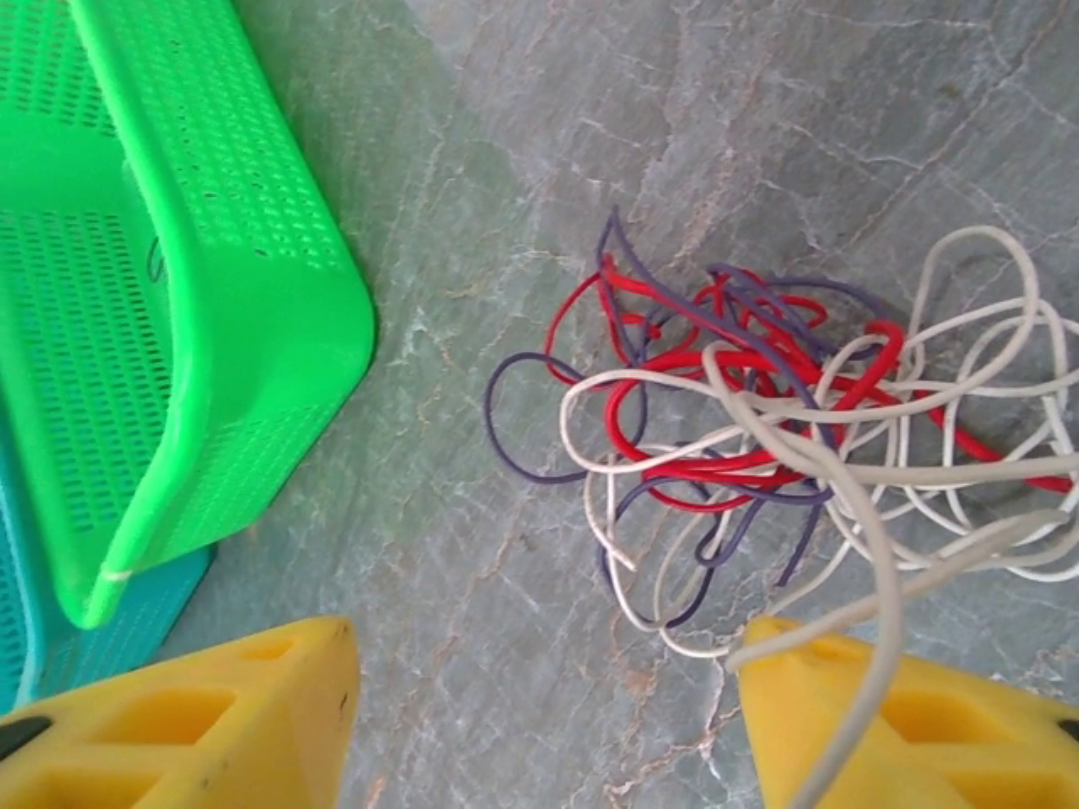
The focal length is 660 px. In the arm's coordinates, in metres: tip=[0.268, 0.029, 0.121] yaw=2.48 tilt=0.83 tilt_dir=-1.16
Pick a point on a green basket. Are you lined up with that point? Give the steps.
Green basket: pixel (189, 316)
Going straight down, the gripper lands at: (827, 509)
Gap right in the image ≈ -0.159 m
Gap up in the image ≈ 0.051 m
Image right, in the arm's axes = (cos(yaw), sin(yaw)) = (cos(2.48), sin(2.48)) = (-0.789, 0.614)
Image up, in the arm's axes = (-sin(yaw), cos(yaw)) = (-0.614, -0.789)
Move = gap right × image right + gap up × image up = -0.159 × (-0.789, 0.614) + 0.051 × (-0.614, -0.789) = (0.094, -0.138) m
New position = tip + move = (0.268, 0.029) + (0.094, -0.138) = (0.362, -0.109) m
Length of the move = √(0.094² + (-0.138)²) = 0.167 m
Lined up (within 0.02 m)? 0.167 ≥ 0.02, so no
